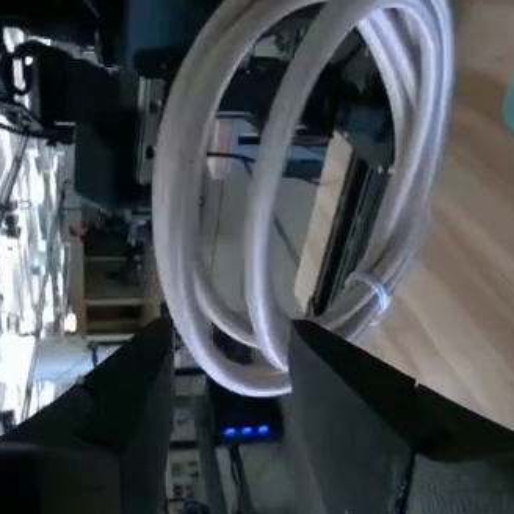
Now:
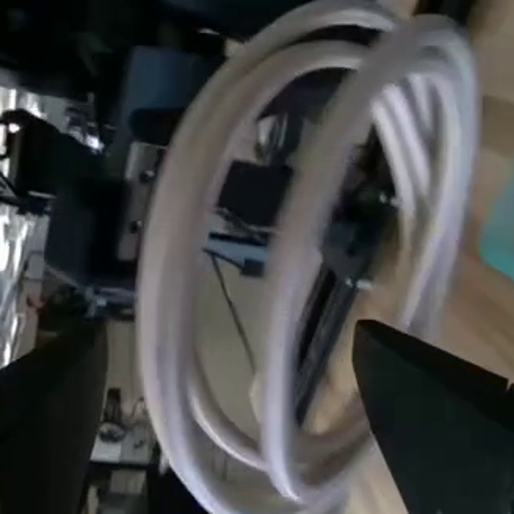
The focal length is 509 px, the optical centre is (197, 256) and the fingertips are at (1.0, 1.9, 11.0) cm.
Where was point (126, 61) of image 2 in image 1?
[124, 5]
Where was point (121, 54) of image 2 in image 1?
out of view
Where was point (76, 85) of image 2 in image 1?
[81, 28]
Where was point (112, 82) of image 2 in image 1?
[114, 23]
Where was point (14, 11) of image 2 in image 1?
out of view
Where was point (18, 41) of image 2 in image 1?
[24, 0]
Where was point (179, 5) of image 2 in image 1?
out of view
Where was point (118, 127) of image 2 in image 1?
[124, 66]
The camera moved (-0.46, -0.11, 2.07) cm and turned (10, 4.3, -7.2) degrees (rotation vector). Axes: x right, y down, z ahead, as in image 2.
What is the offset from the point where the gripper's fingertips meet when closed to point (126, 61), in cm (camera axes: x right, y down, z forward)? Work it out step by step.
Match in image 1: (124, 5)
Lens distortion: too large to triangulate
Estimated depth ~ 17.9 cm
Right of the camera = (x - centre x) * depth / focal length = (126 - 197) * 17.9 / 509 = -2.5 cm
Down from the camera = (y - centre y) * depth / focal length = (61 - 256) * 17.9 / 509 = -6.9 cm
Offset = (right, down, depth) - fingertips = (-2.5, -6.9, 17.9) - (1.0, 1.9, 11.0) = (-3.5, -8.8, 6.9) cm
Between the fingers? no
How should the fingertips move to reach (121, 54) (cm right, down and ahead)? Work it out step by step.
Match in image 1: out of view, so can't triangulate
Estimated depth ~ 17.9 cm
Right of the camera = (x - centre x) * depth / focal length = (121 - 197) * 17.9 / 509 = -2.7 cm
Down from the camera = (y - centre y) * depth / focal length = (54 - 256) * 17.9 / 509 = -7.1 cm
Offset = (right, down, depth) - fingertips = (-2.7, -7.1, 17.9) - (1.0, 1.9, 11.0) = (-3.7, -9.0, 6.9) cm
Between the fingers? no
